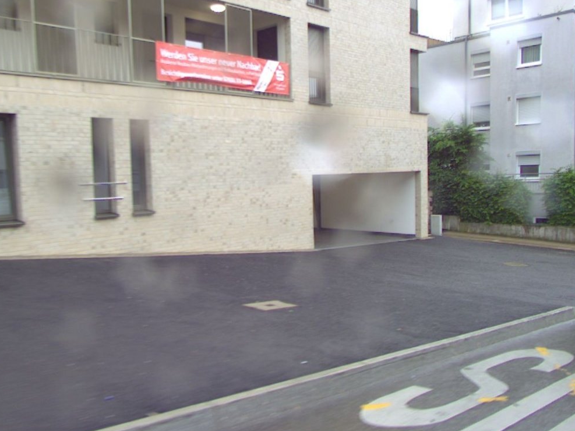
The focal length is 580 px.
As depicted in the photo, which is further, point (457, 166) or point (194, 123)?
point (457, 166)

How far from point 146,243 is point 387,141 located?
11066mm

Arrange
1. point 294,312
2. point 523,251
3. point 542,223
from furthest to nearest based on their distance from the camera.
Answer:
point 542,223 > point 523,251 > point 294,312

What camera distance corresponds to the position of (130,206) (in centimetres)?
1304

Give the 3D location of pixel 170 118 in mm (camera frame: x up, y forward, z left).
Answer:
(2282, 13926, 2858)

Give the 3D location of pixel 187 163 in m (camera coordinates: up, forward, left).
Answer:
(1.25, 14.32, 2.53)

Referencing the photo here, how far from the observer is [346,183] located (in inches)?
1020

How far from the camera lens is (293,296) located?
30.3 feet

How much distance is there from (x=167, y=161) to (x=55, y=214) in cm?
322

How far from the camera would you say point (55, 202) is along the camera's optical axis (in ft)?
38.0

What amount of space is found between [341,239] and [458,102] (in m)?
15.5

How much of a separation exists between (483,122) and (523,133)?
337 cm

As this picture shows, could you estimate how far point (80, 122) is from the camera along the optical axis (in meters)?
12.0

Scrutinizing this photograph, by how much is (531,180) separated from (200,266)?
23316 millimetres

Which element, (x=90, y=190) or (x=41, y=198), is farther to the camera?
(x=90, y=190)

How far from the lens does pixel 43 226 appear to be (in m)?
11.4

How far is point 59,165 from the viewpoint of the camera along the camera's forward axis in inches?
458

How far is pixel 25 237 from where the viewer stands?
437 inches

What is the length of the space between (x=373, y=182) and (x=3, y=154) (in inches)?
632

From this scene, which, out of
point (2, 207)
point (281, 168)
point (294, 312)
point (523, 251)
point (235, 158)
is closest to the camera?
point (294, 312)

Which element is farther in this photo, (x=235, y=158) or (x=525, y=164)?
(x=525, y=164)

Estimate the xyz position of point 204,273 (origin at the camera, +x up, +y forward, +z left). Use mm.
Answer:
(-1069, 10941, 1604)

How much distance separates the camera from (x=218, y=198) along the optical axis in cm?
1520
